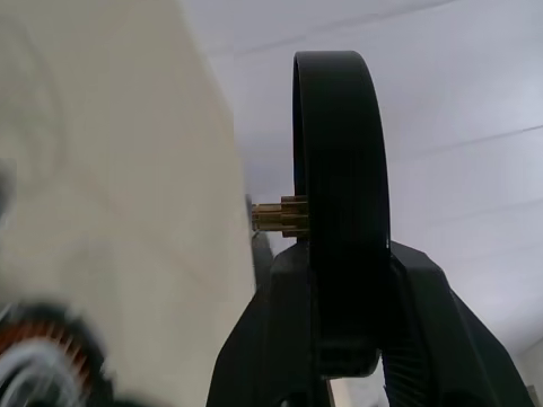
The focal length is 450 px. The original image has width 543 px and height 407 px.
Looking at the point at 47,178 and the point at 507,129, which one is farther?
the point at 507,129

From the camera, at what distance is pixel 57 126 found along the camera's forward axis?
29.3 centimetres

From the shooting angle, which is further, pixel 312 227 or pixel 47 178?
pixel 47 178

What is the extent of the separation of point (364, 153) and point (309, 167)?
0.034ft

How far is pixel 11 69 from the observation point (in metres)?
0.262

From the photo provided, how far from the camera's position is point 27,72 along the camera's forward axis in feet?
0.905

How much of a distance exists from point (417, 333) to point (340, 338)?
2.2cm

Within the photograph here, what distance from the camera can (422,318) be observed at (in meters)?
0.064

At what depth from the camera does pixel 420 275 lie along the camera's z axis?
0.072 m

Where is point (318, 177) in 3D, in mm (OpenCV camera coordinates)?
(9, -5, 81)

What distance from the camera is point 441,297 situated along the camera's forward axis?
68mm

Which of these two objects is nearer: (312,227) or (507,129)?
(312,227)

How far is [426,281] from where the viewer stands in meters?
0.071

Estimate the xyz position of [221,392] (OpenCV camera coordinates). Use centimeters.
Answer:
(-0.7, 2.7, 6.2)

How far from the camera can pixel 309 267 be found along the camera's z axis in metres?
0.078

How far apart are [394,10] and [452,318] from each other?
677 millimetres

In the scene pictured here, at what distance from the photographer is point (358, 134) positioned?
8.3 cm

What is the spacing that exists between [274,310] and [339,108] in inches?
1.65

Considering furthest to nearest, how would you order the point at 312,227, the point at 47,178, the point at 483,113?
the point at 483,113 → the point at 47,178 → the point at 312,227

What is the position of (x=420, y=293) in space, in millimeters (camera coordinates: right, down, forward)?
(24, 14, 68)

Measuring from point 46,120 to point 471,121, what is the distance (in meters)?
0.749

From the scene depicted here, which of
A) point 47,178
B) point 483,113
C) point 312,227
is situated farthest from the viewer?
point 483,113
